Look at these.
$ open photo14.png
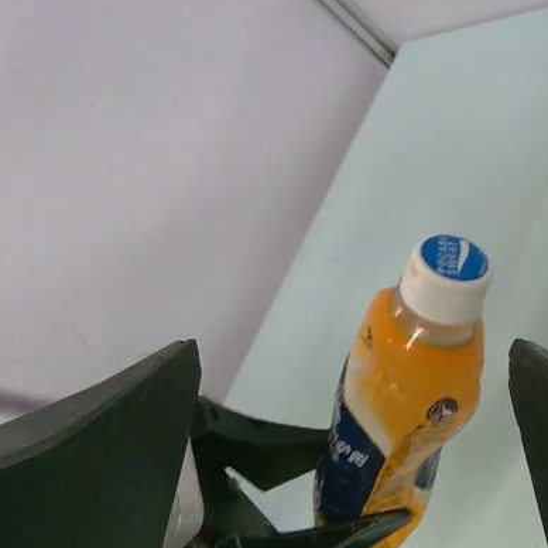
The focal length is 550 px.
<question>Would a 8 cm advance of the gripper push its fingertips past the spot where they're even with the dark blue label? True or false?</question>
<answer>true</answer>
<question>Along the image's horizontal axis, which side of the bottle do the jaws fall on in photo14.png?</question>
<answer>left</answer>
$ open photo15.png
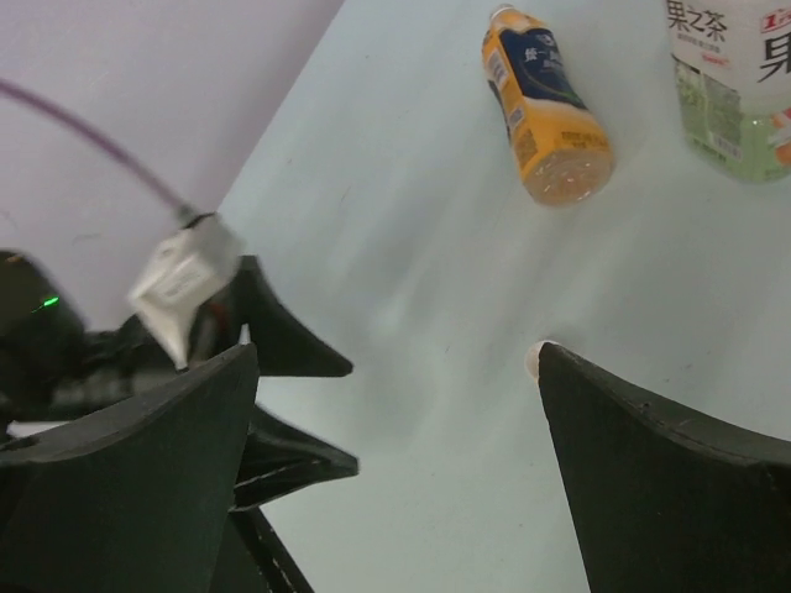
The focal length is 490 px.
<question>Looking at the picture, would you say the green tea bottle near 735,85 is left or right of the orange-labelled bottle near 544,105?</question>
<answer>right</answer>
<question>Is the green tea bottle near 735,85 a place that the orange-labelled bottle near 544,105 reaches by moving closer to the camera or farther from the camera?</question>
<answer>closer</answer>
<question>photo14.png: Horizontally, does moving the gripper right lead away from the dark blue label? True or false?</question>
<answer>false</answer>
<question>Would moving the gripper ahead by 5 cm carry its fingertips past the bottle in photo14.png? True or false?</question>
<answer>true</answer>
